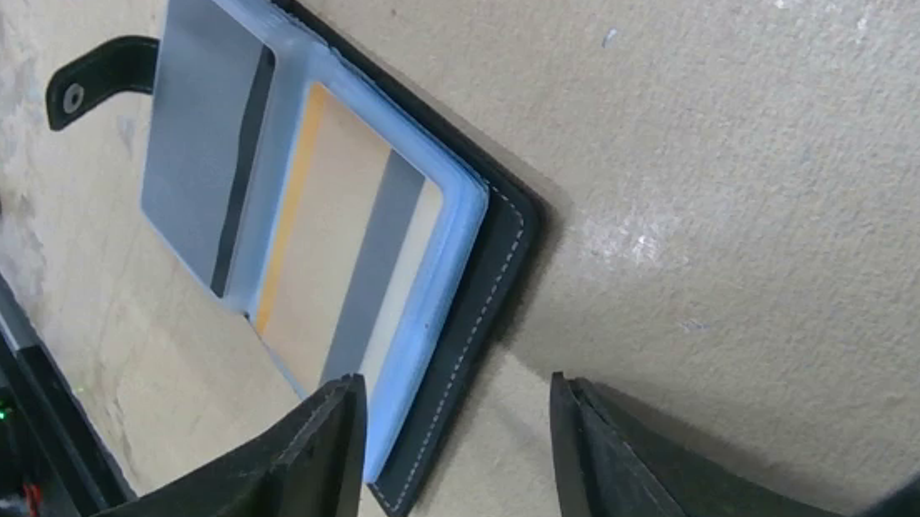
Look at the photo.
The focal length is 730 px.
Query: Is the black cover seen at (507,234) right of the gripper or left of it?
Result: right
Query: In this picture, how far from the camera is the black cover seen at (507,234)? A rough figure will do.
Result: ~152 millimetres
